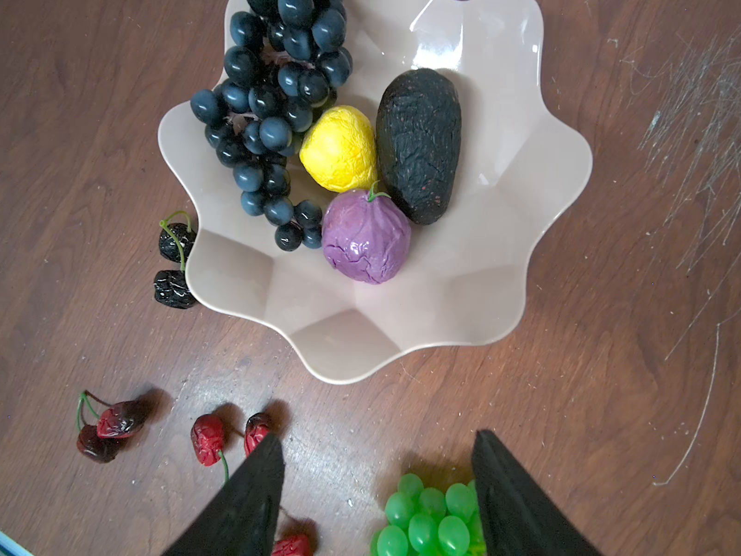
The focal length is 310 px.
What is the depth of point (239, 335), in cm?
25.1
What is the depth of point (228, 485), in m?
0.07
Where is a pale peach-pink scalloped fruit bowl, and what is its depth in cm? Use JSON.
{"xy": [433, 298], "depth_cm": 20.3}
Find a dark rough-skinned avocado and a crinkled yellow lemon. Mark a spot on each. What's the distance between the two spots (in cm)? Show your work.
Dark rough-skinned avocado: at (421, 145), depth ≈ 19.1 cm
Crinkled yellow lemon: at (339, 149), depth ≈ 20.0 cm
Offset across the image ≈ 5.1 cm
Depth offset = 20.0 − 19.1 = 0.9 cm
Straight-line distance = √(offset across the image² + depth offset²) = √(5.1² + 0.9²) = 5.2 cm
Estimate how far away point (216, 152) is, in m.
0.20
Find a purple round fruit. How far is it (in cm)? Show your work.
Location: (366, 238)
Edges: (322, 223), (409, 250)
Size in pixels = √((409 − 322)² + (250 − 223)²) = 91 px
Physical size ≈ 5.7 cm
Distance = focal length × physical size / size in pixels = 310 × 5.7 / 91 = 19.4 cm
